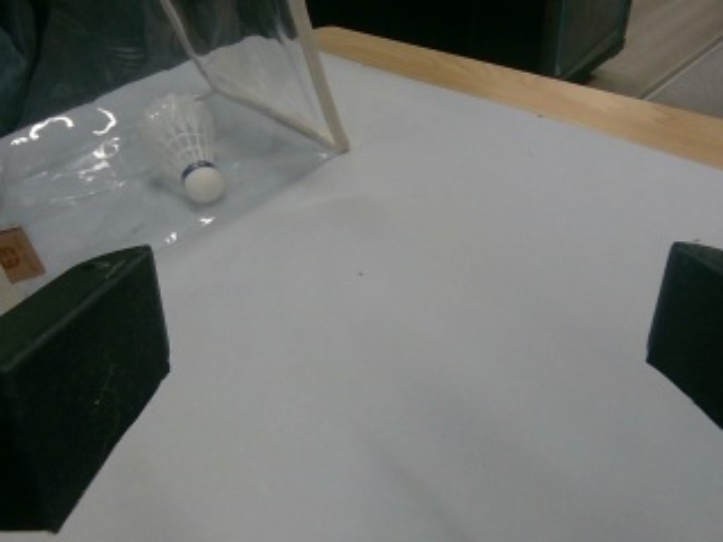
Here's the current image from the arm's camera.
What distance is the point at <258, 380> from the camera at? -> 23.8cm
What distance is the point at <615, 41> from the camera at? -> 179.1cm
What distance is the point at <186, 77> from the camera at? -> 49.8cm
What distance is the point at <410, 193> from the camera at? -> 32.8cm
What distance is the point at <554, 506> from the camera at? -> 17.8cm
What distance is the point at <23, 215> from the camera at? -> 38.3cm
